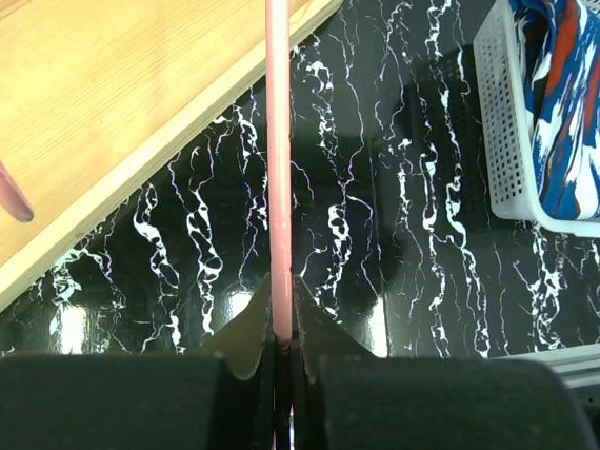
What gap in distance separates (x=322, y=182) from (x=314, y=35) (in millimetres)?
200

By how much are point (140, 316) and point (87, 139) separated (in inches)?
7.57

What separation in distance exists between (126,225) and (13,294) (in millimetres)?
119

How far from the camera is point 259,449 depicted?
0.205 ft

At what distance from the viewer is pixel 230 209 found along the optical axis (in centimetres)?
46.1

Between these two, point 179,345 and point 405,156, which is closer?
point 179,345

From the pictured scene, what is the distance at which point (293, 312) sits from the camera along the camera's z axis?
0.10 m

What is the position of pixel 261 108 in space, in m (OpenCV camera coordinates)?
(-0.047, -0.141, 0.496)

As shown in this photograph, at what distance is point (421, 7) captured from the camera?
23.76 inches

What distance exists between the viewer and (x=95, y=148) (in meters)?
0.42

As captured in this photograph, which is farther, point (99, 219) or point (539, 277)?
point (539, 277)

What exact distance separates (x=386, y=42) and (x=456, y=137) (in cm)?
16.3

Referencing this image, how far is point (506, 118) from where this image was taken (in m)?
0.52

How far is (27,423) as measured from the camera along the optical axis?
0.03 metres

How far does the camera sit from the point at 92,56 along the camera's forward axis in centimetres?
44.1

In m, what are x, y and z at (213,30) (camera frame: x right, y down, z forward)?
(-0.104, -0.232, 0.490)

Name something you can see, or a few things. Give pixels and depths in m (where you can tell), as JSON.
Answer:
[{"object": "white basket", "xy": [501, 135], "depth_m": 0.531}, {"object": "wooden tray", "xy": [91, 103], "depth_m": 0.432}, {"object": "pink hanger", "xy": [280, 167]}, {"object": "black marbled table", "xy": [396, 209], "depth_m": 0.526}, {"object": "dark blue shorts", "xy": [570, 103], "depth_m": 0.501}]

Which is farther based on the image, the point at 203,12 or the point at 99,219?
the point at 203,12
